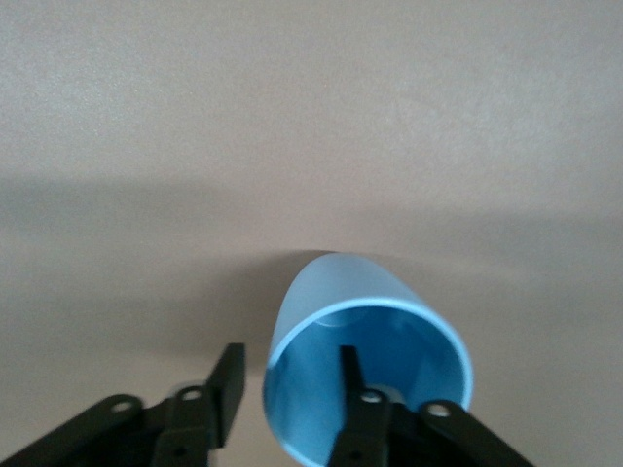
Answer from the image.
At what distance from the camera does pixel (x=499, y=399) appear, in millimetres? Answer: 265 millimetres
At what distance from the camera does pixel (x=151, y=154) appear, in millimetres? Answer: 214 millimetres
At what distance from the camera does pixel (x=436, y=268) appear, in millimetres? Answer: 241 millimetres
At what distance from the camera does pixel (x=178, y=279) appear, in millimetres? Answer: 231 millimetres
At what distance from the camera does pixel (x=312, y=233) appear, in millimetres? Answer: 231 millimetres
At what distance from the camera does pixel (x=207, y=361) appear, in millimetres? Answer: 244 millimetres
